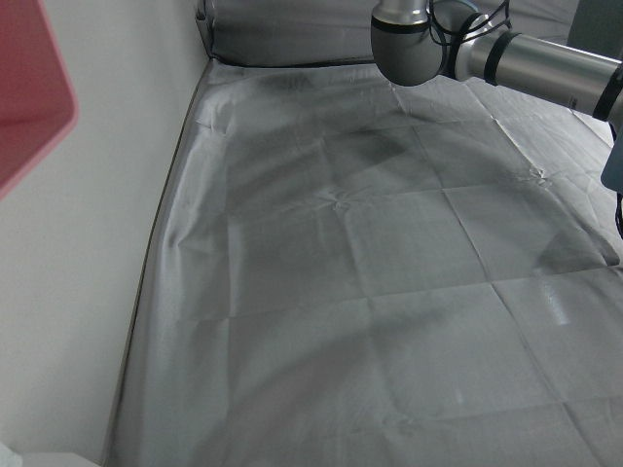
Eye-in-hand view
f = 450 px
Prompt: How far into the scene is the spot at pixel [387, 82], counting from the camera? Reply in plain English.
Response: Its depth is about 107.8 centimeters.

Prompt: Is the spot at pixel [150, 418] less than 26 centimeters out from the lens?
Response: No

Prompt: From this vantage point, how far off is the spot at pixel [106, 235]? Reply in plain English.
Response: Roughly 49.9 centimeters from the viewpoint.

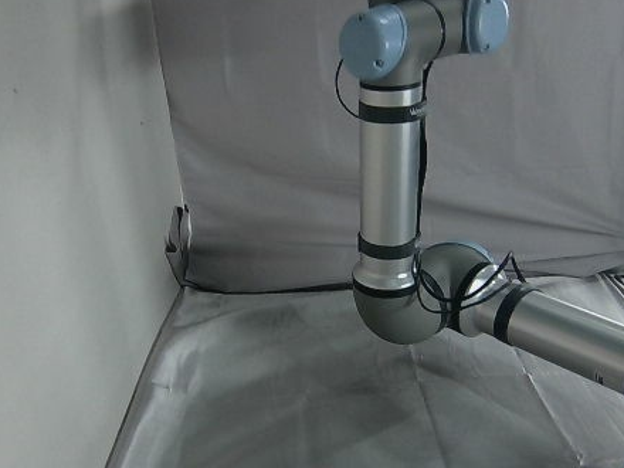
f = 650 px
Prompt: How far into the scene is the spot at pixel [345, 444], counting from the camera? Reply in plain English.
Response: Its depth is about 94.1 centimeters.

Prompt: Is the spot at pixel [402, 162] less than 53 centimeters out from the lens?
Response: No

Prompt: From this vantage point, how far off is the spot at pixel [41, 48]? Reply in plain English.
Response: Roughly 74.5 centimeters from the viewpoint.

